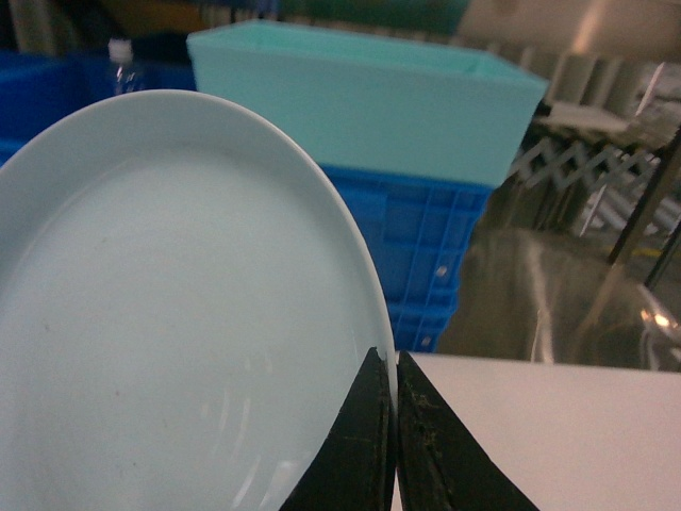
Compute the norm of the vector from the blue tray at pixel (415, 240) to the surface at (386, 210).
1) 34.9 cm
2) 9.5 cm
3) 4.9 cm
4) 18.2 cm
3) 4.9 cm
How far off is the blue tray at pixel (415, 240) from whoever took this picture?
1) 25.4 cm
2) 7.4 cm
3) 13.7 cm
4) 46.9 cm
4) 46.9 cm
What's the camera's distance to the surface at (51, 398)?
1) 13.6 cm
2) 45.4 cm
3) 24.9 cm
1) 13.6 cm
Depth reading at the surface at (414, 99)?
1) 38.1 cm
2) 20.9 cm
1) 38.1 cm
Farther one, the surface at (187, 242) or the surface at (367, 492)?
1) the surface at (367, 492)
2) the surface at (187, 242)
2) the surface at (187, 242)
